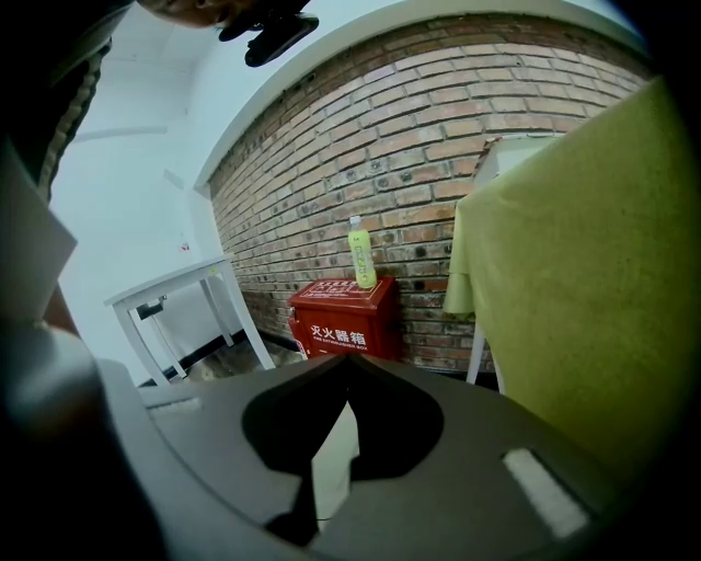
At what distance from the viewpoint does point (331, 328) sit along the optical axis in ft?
1.722

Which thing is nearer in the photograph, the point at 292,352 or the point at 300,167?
the point at 300,167

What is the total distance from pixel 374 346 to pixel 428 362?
34.1 cm

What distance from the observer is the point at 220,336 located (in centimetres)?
126.6

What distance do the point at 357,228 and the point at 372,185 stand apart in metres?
0.172

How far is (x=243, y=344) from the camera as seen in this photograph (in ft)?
4.145

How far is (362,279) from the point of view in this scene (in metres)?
0.510

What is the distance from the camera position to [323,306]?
49.9cm

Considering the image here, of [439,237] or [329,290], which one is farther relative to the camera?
[329,290]

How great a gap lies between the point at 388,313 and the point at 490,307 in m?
0.354

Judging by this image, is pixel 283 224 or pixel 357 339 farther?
pixel 283 224

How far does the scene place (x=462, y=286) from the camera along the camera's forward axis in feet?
1.391

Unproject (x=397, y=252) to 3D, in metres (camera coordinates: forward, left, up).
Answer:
(0.543, -0.152, 0.077)

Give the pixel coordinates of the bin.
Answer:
(330, 461)

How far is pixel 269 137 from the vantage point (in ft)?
2.058

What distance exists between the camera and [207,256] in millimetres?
1129

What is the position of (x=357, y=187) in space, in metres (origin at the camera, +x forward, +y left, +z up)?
(0.532, -0.020, 0.302)

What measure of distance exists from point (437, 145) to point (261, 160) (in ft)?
2.685
